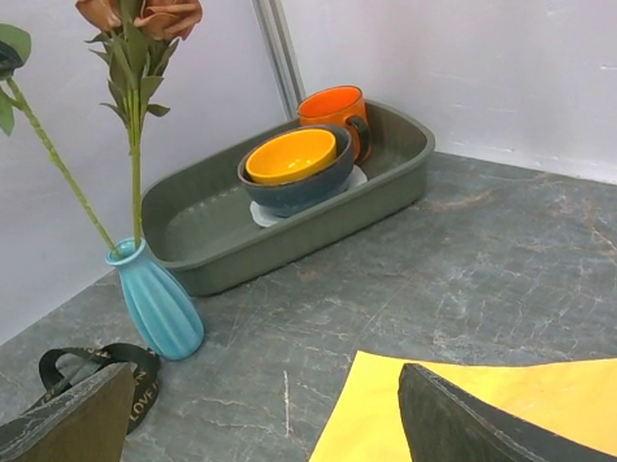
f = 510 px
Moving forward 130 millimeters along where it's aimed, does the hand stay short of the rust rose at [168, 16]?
yes
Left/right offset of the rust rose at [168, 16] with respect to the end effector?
left: 63 millimeters
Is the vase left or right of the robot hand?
left
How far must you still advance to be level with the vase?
around 218 millimeters
